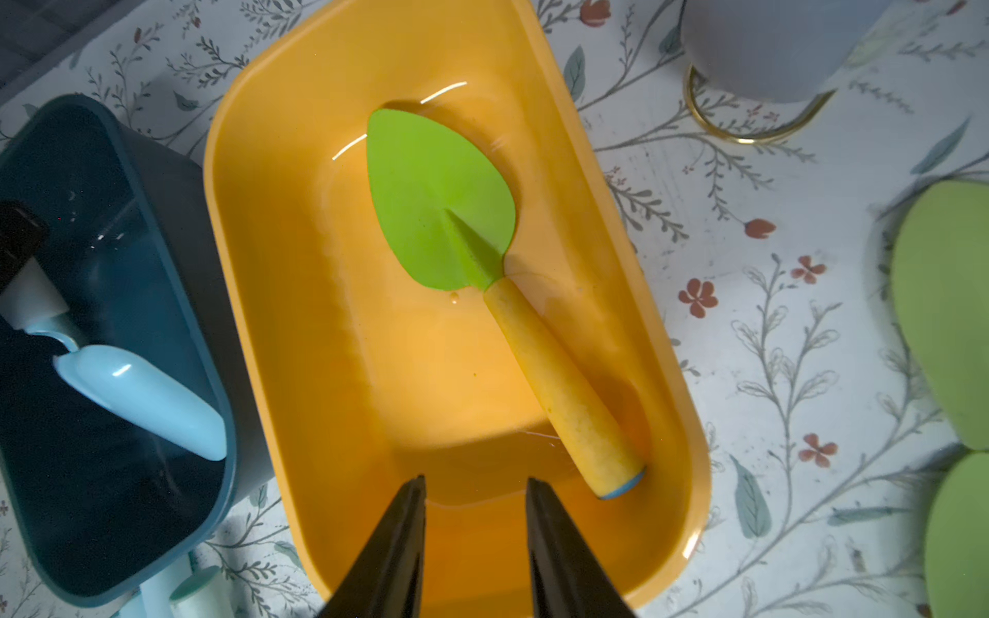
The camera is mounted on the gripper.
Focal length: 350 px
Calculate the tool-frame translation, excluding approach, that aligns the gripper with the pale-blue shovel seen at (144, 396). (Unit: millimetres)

The alignment correction needed for the pale-blue shovel seen at (144, 396) in gripper coordinates is 183 millimeters left and 38 millimeters down.

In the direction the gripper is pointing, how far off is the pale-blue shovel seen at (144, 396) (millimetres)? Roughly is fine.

Projected onto the approach axis, the distance from the fingertips to the pale-blue shovel seen at (144, 396) comes to 83 millimeters.

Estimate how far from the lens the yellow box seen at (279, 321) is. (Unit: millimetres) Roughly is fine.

Looking through the camera, the yellow box seen at (279, 321) is about 173 millimeters away.

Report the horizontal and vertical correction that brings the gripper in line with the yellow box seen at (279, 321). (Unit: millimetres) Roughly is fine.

In the plane perpendicular to the gripper's axis, the tool must move to align with the yellow box seen at (279, 321) by 101 millimeters left and 3 millimeters up.

